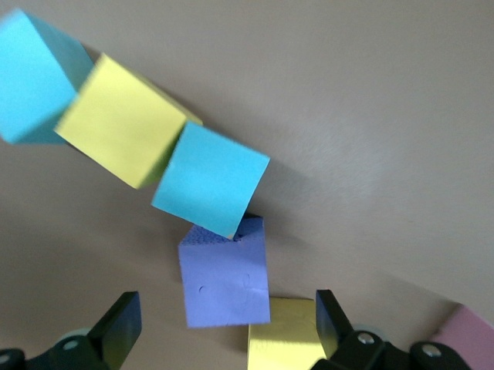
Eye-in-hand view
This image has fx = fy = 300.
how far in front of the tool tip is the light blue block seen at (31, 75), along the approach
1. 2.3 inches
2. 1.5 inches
2
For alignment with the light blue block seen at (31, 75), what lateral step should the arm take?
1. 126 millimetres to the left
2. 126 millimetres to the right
1
